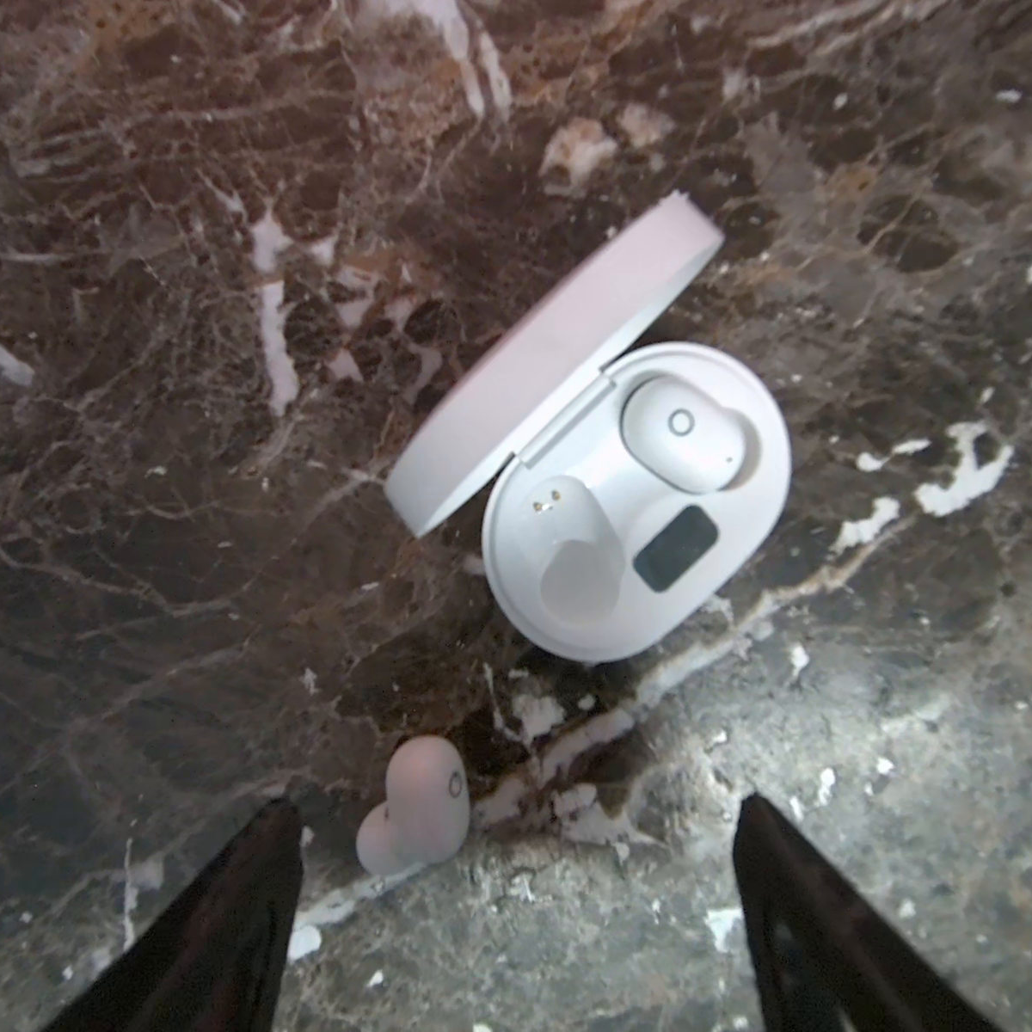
With fingers that open to 30 millimetres, is the loose white earbud too wide for the gripper to close around it? Return a boolean. false
Up or down in the image: which way must the loose white earbud move to reach the white charging case @ (630,573)? up
The white charging case @ (630,573) stays where it is. Does the loose white earbud need to be moved left or right to reach it? right
